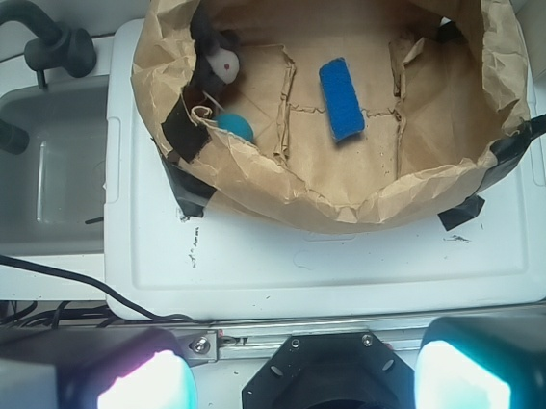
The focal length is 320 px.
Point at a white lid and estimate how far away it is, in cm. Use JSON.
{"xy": [337, 265], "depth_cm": 28.4}
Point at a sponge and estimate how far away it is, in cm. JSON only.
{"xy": [342, 99], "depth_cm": 27.7}
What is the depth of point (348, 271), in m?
0.28
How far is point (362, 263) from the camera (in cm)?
28.4
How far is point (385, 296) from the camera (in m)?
0.28
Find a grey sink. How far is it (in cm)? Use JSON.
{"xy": [48, 184], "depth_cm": 36.5}
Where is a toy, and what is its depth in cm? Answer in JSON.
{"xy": [223, 60], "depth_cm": 25.2}
